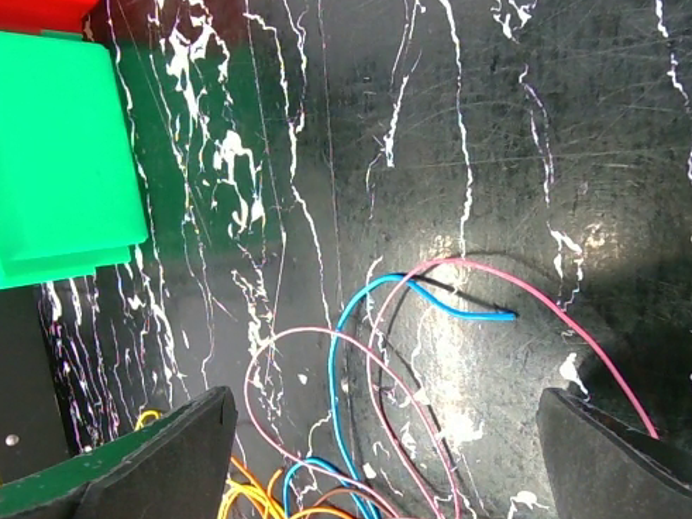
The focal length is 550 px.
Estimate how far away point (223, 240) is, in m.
0.256
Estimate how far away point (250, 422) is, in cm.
27.8
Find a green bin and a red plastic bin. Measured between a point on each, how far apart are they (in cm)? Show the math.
Green bin: pixel (27, 105), depth ≈ 25.4 cm
Red plastic bin: pixel (6, 6), depth ≈ 25.5 cm
Difference across the image ≈ 4.7 cm
Depth difference = 25.5 − 25.4 = 0.1 cm
Total distance = √(difference across the image² + depth difference²) = √(4.7² + 0.1²) = 4.7 cm
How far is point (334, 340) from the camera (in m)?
0.217
